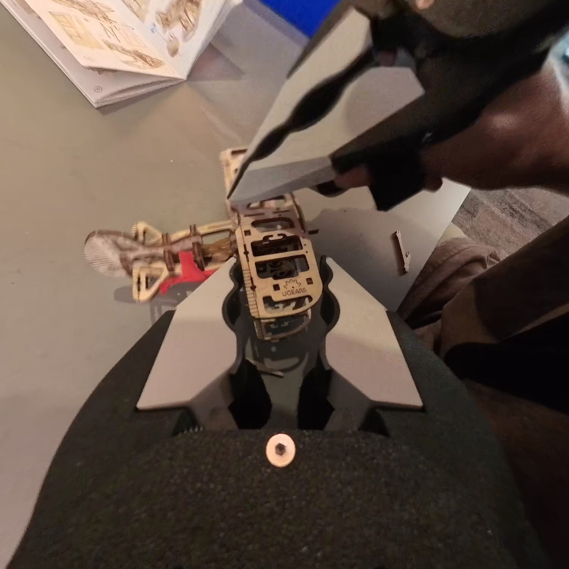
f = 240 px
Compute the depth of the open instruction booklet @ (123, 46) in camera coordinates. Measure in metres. The z-distance from the camera to the open instruction booklet @ (123, 46) is 0.220 m.
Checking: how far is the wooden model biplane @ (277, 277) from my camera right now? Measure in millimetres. Looking through the camera, the wooden model biplane @ (277, 277) is about 136 mm away.
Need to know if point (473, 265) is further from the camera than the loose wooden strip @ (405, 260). Yes
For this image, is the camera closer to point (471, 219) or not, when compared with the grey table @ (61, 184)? No
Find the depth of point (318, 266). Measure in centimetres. The depth of point (318, 266) is 20.5 cm.
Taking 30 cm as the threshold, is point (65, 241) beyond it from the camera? No
